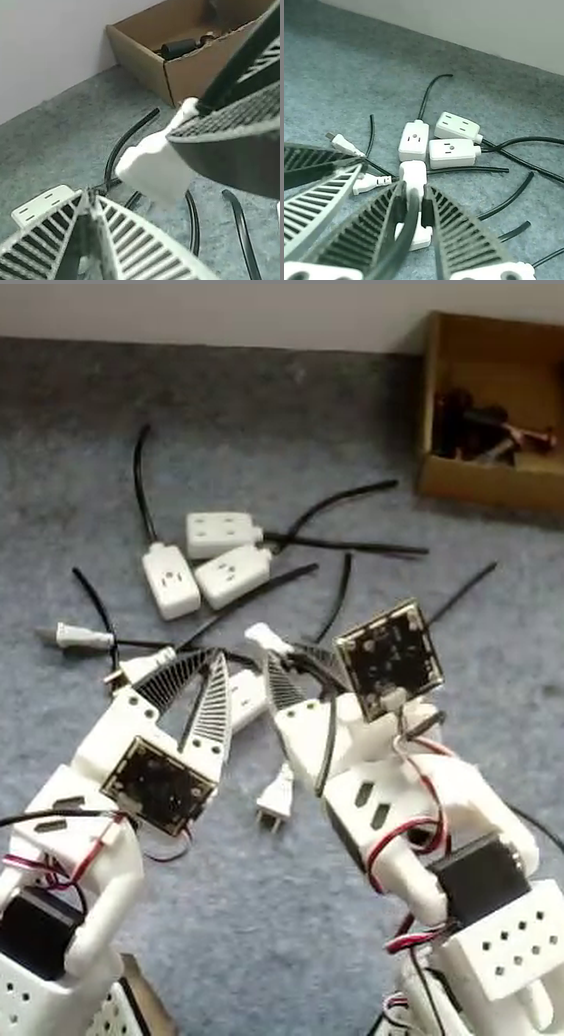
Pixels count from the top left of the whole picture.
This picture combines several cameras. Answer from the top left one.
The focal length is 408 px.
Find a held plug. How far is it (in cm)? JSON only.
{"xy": [155, 164], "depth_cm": 13.3}
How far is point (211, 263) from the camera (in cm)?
24.5
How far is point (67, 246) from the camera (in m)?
0.104
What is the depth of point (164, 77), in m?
0.378
